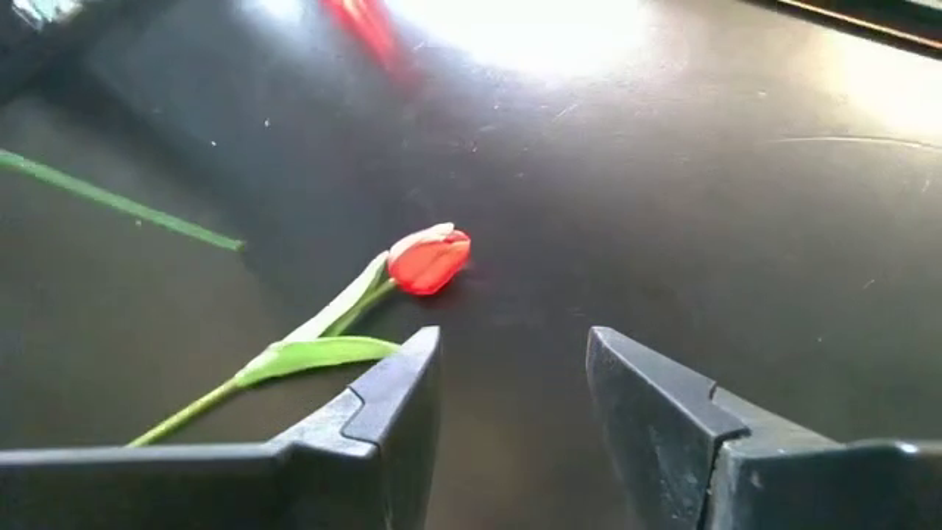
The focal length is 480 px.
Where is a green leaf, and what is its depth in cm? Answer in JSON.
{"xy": [289, 358], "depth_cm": 26.6}
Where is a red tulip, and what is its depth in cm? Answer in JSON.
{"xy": [430, 252], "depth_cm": 26.2}
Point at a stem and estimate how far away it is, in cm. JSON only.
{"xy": [197, 407], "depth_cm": 27.4}
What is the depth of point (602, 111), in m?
0.318
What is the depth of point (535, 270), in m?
0.276
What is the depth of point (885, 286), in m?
0.239
